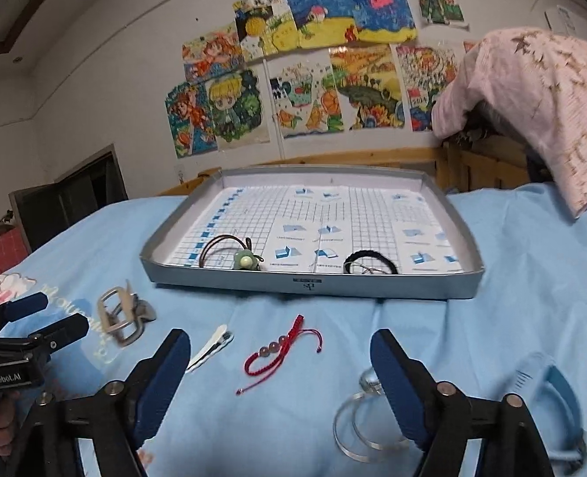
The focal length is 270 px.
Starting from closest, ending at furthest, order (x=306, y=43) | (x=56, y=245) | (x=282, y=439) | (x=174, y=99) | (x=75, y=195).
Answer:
1. (x=282, y=439)
2. (x=56, y=245)
3. (x=306, y=43)
4. (x=174, y=99)
5. (x=75, y=195)

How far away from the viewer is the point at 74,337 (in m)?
0.13

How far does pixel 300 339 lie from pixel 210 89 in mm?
1217

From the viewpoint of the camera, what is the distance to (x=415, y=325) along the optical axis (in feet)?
0.65

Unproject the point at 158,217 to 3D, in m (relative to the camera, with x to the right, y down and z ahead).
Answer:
(-0.203, -0.035, 0.372)

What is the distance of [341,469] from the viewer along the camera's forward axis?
0.327 ft

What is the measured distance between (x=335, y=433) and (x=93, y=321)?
26.8 centimetres

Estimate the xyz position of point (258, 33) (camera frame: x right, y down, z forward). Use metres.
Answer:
(-0.132, -0.894, 0.914)

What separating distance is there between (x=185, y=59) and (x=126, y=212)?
41.46 inches

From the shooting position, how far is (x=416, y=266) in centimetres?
25.6

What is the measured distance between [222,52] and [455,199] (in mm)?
1143

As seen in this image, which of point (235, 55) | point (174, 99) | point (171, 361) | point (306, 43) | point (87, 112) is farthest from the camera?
point (87, 112)

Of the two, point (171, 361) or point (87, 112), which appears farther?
point (87, 112)

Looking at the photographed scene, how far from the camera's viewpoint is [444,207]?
0.31m

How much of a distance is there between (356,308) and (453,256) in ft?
0.46

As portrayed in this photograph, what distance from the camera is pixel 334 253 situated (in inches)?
11.16

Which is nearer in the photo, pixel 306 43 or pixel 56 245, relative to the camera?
pixel 56 245

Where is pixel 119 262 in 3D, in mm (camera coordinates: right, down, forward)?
(-226, 27, 298)

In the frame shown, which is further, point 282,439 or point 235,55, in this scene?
point 235,55

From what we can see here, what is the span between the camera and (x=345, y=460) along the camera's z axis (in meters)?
0.10

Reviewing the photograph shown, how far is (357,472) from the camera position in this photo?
0.10 meters

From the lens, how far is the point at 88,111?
4.021ft

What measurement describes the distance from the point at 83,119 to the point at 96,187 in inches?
19.57
